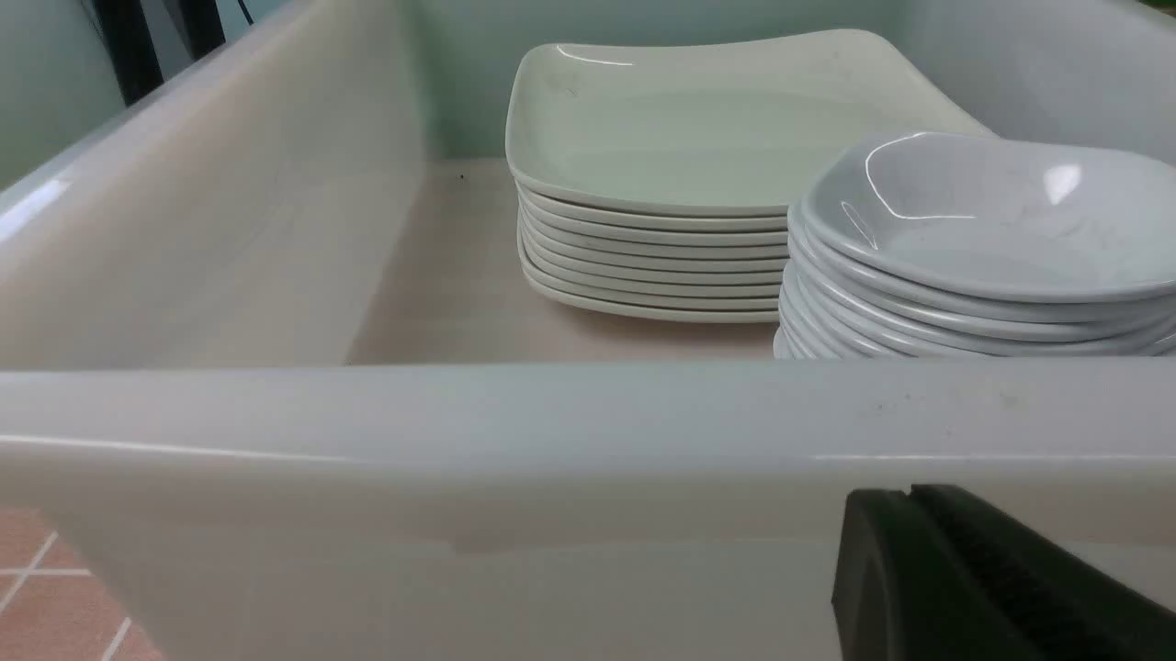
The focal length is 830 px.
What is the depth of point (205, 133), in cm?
28.4
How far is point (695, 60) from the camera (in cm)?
55.4
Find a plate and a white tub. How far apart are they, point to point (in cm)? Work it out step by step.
Plate: at (684, 129), depth ~ 50.6 cm
White tub: at (565, 503), depth ~ 13.2 cm
Difference in the image plane ~ 16.6 cm
Depth difference = 50.6 - 13.2 = 37.4 cm
Total distance = sqrt(difference in the image plane**2 + depth difference**2) = sqrt(16.6**2 + 37.4**2) = 40.9 cm
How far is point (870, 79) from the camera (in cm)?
52.7
